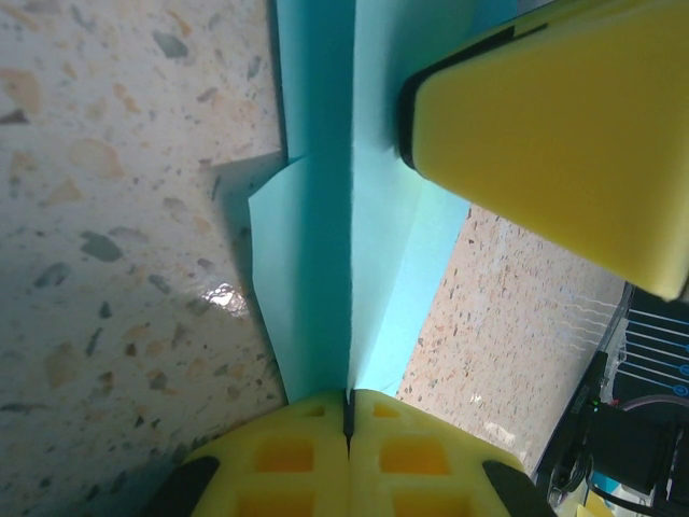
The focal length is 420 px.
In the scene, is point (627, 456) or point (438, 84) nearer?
point (438, 84)

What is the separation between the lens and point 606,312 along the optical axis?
0.445 metres

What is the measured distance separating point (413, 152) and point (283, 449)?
54mm

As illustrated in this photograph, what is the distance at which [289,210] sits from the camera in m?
0.071

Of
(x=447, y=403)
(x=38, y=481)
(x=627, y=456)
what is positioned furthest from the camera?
(x=627, y=456)

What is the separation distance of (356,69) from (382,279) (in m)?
0.043

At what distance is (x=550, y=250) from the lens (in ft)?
0.699

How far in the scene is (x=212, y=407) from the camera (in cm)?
6.9

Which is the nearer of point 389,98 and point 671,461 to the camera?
point 389,98

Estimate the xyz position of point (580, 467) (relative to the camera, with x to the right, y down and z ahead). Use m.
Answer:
(0.213, 0.189, 0.373)

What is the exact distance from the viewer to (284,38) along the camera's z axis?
0.063 metres

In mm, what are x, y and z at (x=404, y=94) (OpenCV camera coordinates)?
(10, -28, 71)

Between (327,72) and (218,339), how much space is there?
0.046 meters

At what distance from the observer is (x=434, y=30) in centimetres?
8.6

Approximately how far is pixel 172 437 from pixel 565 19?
83 mm

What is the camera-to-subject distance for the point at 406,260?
0.344 feet

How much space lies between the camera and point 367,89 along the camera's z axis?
72 mm
